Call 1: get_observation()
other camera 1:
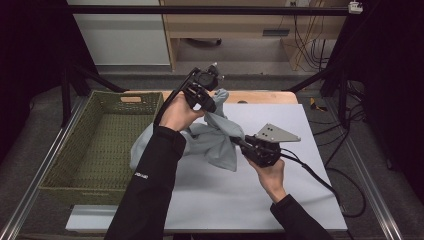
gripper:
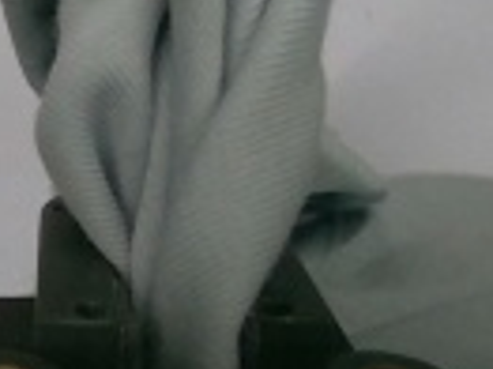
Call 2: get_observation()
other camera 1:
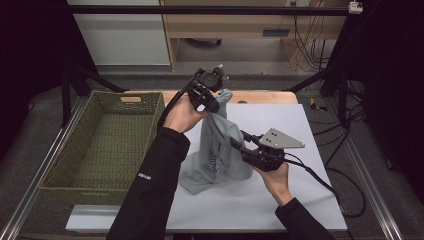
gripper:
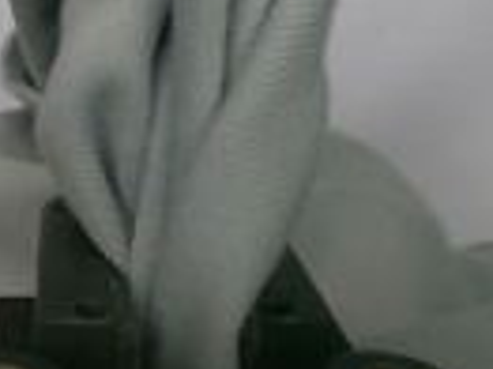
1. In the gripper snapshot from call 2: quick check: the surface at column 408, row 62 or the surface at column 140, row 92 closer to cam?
The surface at column 140, row 92
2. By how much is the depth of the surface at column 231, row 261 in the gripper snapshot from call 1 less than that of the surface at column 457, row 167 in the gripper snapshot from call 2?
27.1 centimetres
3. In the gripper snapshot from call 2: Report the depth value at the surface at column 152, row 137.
About 9.0 centimetres
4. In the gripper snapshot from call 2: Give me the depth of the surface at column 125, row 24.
About 8.7 centimetres
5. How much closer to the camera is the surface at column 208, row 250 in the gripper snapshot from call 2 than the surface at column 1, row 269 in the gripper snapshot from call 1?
23.3 centimetres
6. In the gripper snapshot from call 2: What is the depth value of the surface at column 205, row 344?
About 8.4 centimetres
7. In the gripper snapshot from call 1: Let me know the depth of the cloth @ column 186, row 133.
About 8.6 centimetres
